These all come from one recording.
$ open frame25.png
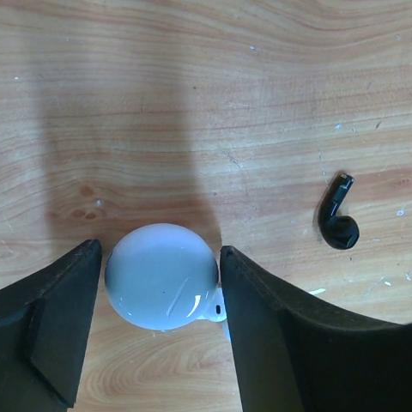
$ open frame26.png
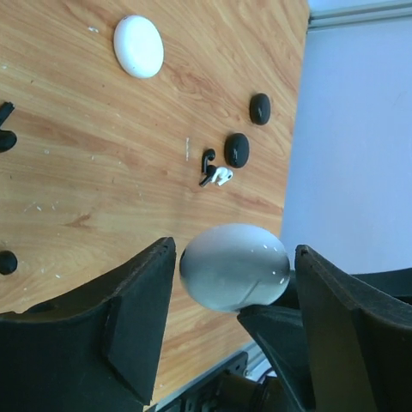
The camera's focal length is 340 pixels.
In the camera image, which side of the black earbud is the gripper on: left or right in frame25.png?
left
